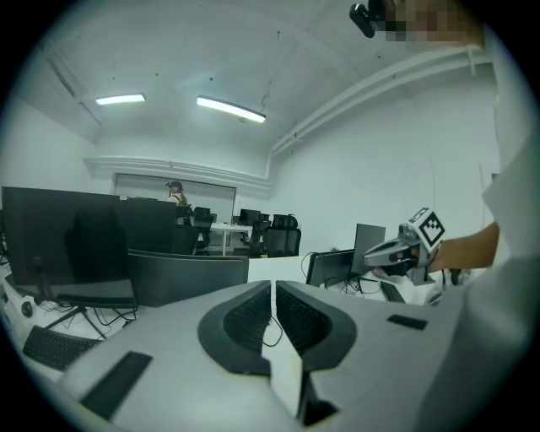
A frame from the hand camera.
The surface at (206,143) sits 2.81 m from the camera.
Seen from the camera, of the surface at (352,188) and the surface at (209,143) the further one is the surface at (209,143).
The depth offset of the surface at (250,177) relative to the surface at (344,224) is 1.41 m.
The estimated distance from the surface at (344,141) to the surface at (352,188) is 0.81 m.
The distance from the camera to the surface at (344,141) is 1.67 m.
The camera's distance to the surface at (185,143) comes out to 2.59 m.
Measured point to point, the surface at (250,177) and the surface at (209,143) are 1.44 m apart.
